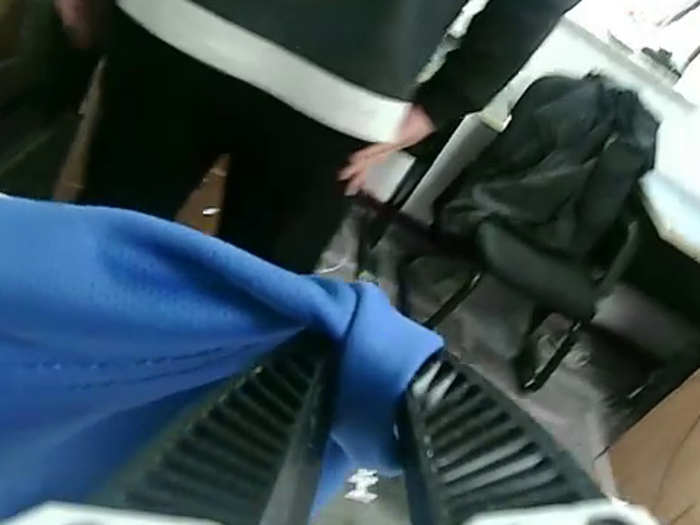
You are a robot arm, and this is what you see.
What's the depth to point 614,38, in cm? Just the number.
249.6
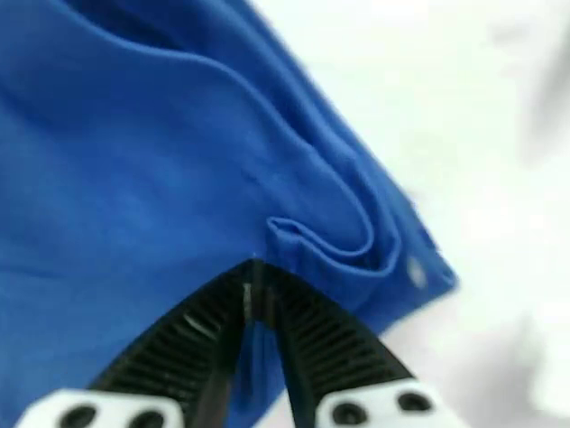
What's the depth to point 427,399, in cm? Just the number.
7.7
